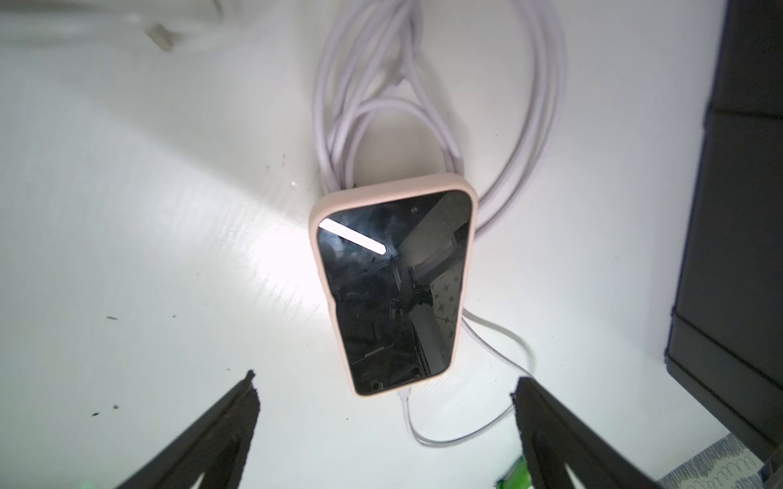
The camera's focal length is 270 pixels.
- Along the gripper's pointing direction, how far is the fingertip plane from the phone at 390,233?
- About 0.043 metres
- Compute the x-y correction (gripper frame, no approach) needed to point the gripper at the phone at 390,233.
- 0.001 metres right and 0.037 metres up
